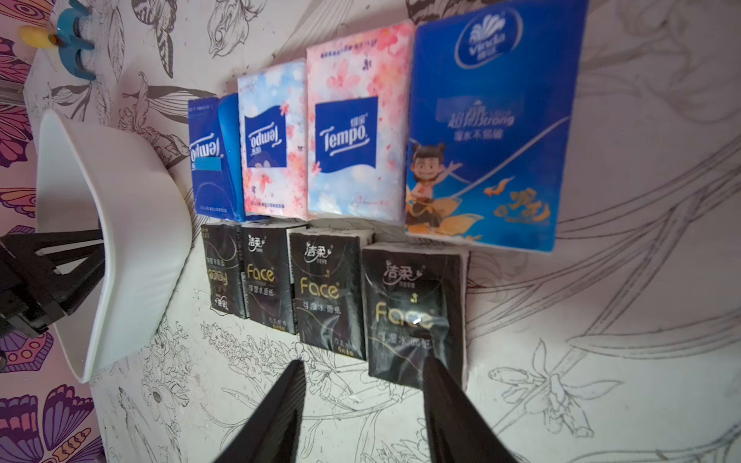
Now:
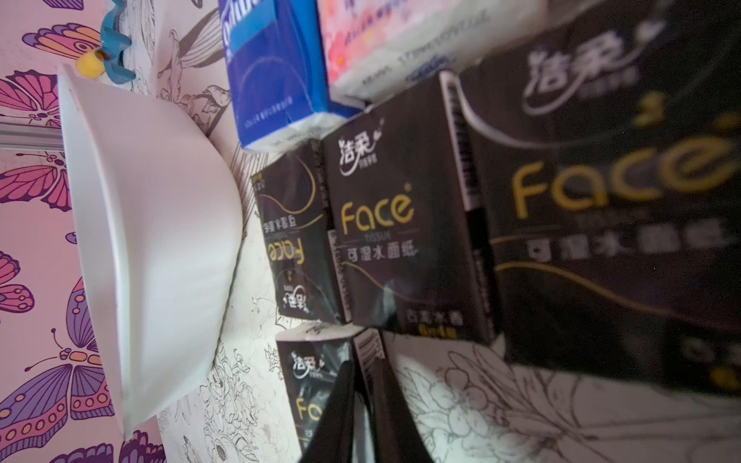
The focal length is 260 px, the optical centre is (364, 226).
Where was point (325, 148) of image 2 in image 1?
[243, 232]
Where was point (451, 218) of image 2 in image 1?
[285, 286]
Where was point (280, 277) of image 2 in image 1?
[214, 288]
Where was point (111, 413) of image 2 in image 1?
[36, 368]
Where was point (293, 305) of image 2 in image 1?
[220, 304]
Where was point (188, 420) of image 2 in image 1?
[125, 374]
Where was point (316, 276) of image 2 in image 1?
[233, 293]
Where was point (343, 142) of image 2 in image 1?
[250, 236]
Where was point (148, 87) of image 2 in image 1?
[110, 96]
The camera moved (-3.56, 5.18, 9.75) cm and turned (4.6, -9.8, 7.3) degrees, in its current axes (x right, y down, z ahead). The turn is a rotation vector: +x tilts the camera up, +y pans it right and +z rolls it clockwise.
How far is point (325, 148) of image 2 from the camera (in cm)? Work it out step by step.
Same point in image 1: (243, 232)
Lens distortion: small
Without the rotation = (243, 232) rotated by (-4.6, 9.8, -7.3) degrees = (296, 264)
Parallax in y = 264 − 148 = 116 px
Pixels from centre = 264 − 226 = 38 px
Depth = (focal length × move down − pixels from centre × move ahead) / parallax = (260 × 5.18 − 38 × 9.75) / 116 = (1346.8 − 370.5) / 116 = 976.3 / 116 = 8.4 cm
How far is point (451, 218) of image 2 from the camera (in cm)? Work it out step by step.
Same point in image 1: (285, 286)
Lens distortion: small
Without the rotation = (285, 286) rotated by (-4.6, 9.8, -7.3) degrees = (340, 313)
Parallax in x = 340 − 451 = -111 px
Pixels from centre = 340 − 364 = -24 px
Depth = (focal length × move right − pixels from centre × move ahead) / parallax = (260 × (-3.56) − (-24) × 9.75) / (-111) = (-925.6 − (-234)) / (-111) = -691.6 / (-111) = 6.2 cm
